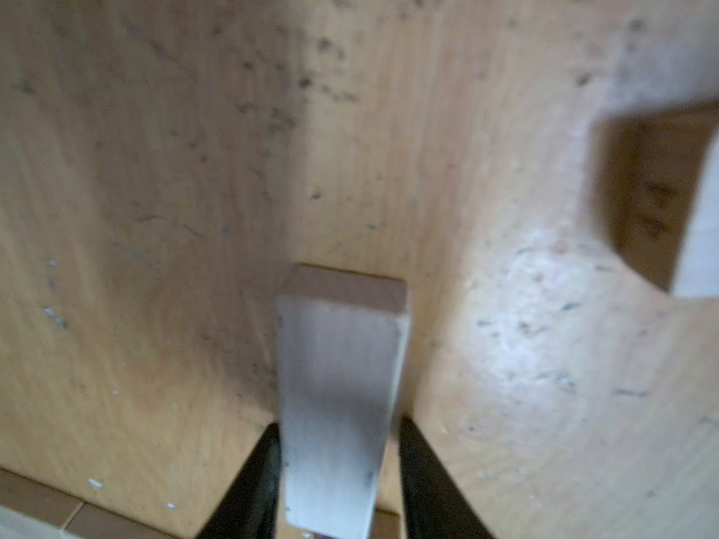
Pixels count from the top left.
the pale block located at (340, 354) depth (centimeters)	7
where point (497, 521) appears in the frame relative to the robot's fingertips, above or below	below
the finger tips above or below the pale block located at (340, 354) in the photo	below
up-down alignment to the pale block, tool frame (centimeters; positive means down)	-4
